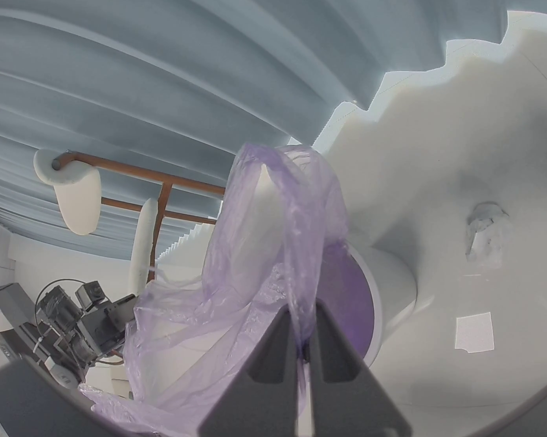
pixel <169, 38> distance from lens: 30.5 cm
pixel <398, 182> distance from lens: 40.3 cm
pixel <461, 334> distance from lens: 24.8 cm
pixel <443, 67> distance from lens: 31.1 cm
